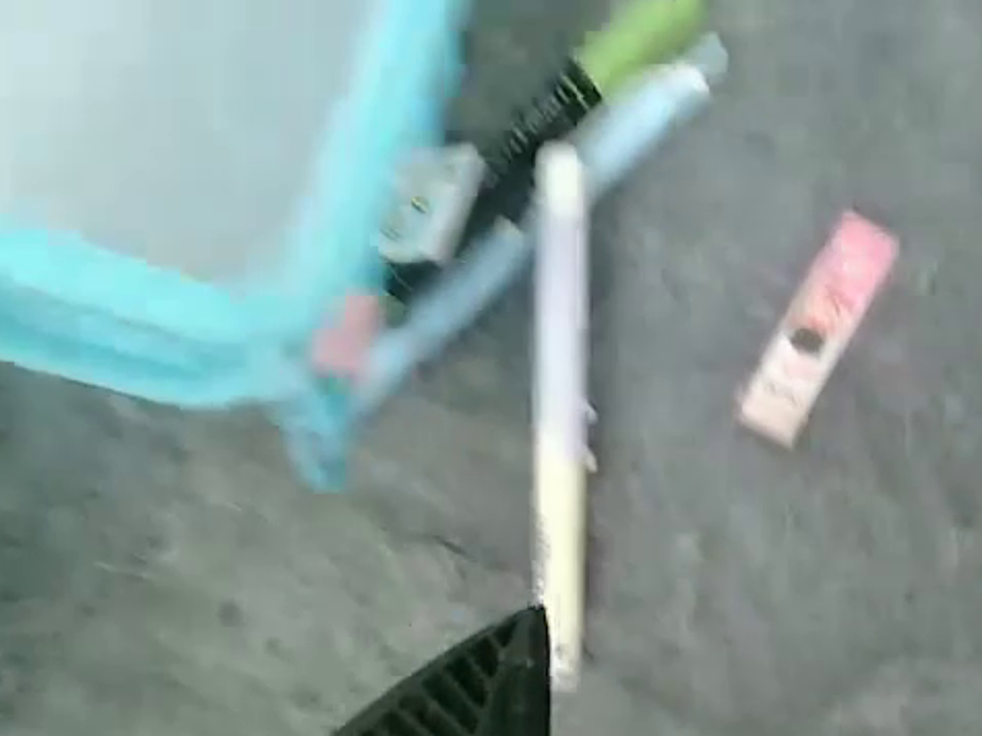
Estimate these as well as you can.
Along its longest axis, the small pink eraser measures 6.2 cm.
Looking through the camera, the small pink eraser is about 24.4 cm away.
The true width of the small pink eraser is 1.9 cm.
